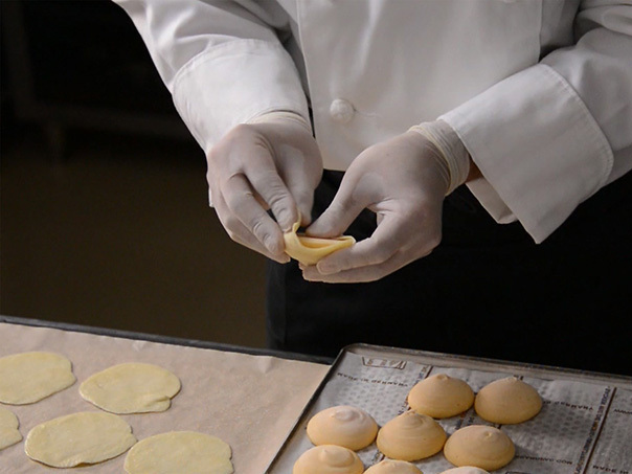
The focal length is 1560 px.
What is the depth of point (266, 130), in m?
1.527
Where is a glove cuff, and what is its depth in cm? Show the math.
Pixel: (447, 150)
Opposite edges: (430, 121), (466, 180)
Size in pixels = sqrt((466 - 430)^2 + (180 - 121)^2) = 69 px
Actual size ≈ 6.7 cm
Depth = focal length * actual size / size in pixels = 1560 * 6.7 / 69 = 151.5 cm
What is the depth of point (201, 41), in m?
1.636
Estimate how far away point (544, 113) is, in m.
1.525
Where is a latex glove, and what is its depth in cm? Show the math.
Pixel: (265, 180)
Opposite edges: (250, 248), (279, 112)
Size in pixels = sqrt((279 - 250)^2 + (248 - 112)^2) = 139 px
Actual size ≈ 13.3 cm
Depth = focal length * actual size / size in pixels = 1560 * 13.3 / 139 = 149.3 cm
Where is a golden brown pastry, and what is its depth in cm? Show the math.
Pixel: (479, 448)
Opposite edges: (445, 446), (513, 449)
Size in pixels = sqrt((513 - 445)^2 + (449 - 446)^2) = 68 px
Actual size ≈ 6.3 cm
Depth = focal length * actual size / size in pixels = 1560 * 6.3 / 68 = 144.5 cm
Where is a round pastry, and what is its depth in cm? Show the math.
Pixel: (79, 439)
Opposite edges: (25, 446), (132, 433)
Size in pixels = sqrt((132 - 25)^2 + (446 - 433)^2) = 108 px
Actual size ≈ 10.3 cm
Depth = focal length * actual size / size in pixels = 1560 * 10.3 / 108 = 148.8 cm
